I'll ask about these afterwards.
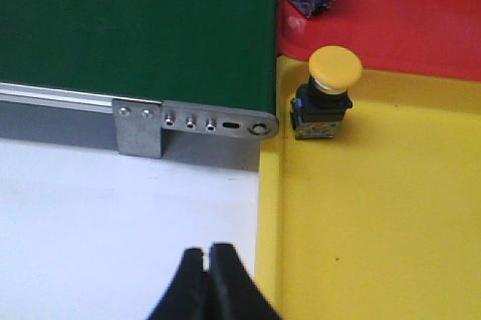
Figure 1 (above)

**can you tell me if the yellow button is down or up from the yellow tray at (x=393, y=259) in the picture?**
up

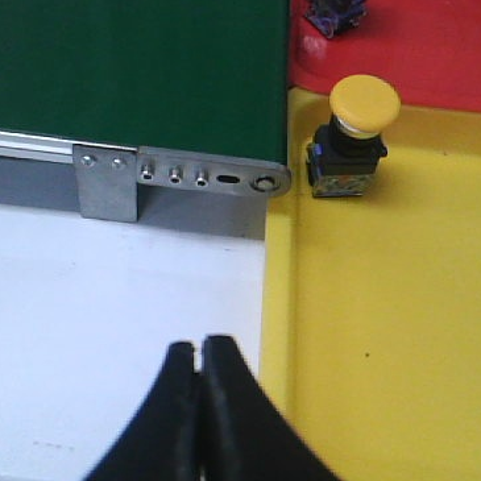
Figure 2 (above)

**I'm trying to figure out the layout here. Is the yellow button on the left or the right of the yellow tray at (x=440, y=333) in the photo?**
left

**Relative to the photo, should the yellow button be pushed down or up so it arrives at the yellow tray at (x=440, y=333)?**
down

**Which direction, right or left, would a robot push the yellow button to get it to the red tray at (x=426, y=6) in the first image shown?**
right

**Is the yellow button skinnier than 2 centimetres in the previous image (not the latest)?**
no

